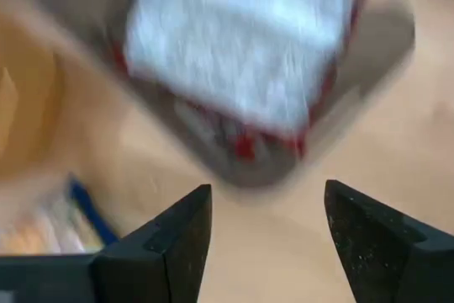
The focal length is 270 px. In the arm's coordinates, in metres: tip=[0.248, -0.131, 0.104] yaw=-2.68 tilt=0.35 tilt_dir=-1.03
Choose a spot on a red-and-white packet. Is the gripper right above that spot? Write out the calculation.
Red-and-white packet: pixel (234, 50)
Where the gripper would land: (257, 173)
Gap right in the picture: about -0.017 m
Gap up in the picture: about 0.087 m
Picture right, in the arm's axes = (cos(yaw), sin(yaw)) = (cos(-2.68), sin(-2.68)) = (-0.895, -0.445)
Picture up, in the arm's axes = (-sin(yaw), cos(yaw)) = (0.445, -0.895)
Move = gap right * picture right + gap up * picture up = -0.017 * (-0.895, -0.445) + 0.087 * (0.445, -0.895) = (0.054, -0.070) m
Goal = tip + move = (0.248, -0.131) + (0.054, -0.070) = (0.302, -0.201) m
Distance to move = sqrt(0.054^2 + (-0.070)^2) = 0.088 m
Lined up (within 0.02 m)? 0.088 >= 0.02, so no
